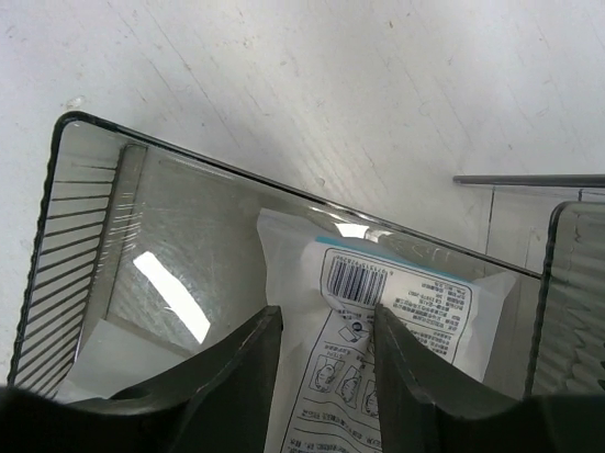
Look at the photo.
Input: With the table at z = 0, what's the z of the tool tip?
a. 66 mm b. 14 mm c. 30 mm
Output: c. 30 mm
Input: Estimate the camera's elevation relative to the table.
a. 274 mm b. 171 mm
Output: b. 171 mm
